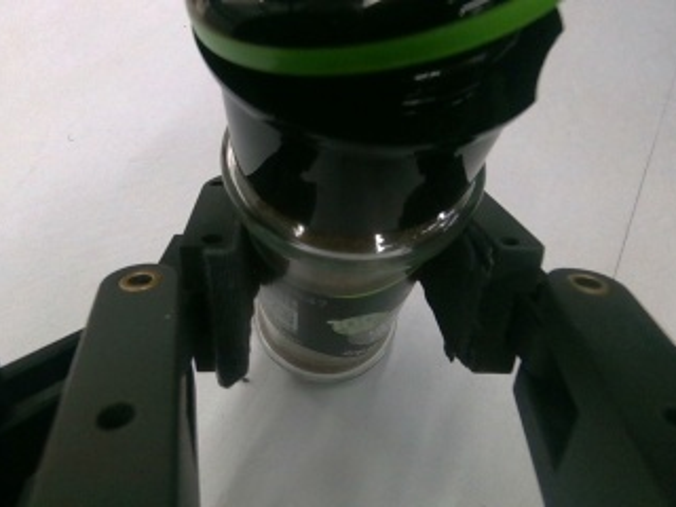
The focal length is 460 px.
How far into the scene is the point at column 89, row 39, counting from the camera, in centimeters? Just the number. 19.6
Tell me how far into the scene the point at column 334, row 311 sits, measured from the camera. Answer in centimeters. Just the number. 7.9
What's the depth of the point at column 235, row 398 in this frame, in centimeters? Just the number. 12.8
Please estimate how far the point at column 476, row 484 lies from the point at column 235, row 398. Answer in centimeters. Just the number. 6.9
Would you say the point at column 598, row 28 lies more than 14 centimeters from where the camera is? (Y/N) Y.
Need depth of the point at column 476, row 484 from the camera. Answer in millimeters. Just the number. 123
